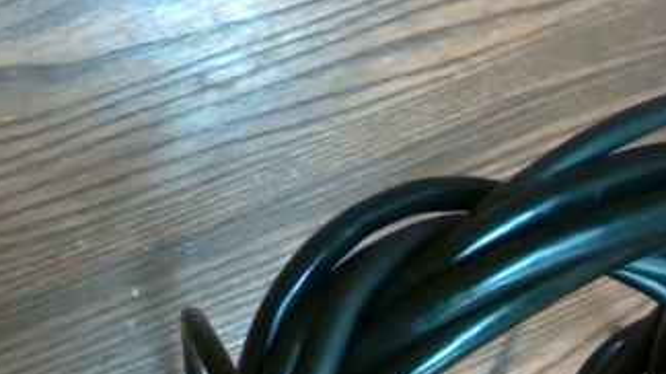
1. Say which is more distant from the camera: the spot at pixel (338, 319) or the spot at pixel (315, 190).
The spot at pixel (315, 190)
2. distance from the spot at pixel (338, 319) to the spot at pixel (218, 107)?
Approx. 14.3 cm
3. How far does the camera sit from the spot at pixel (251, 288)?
Approx. 22.1 cm
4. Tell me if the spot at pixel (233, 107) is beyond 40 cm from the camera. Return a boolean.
False
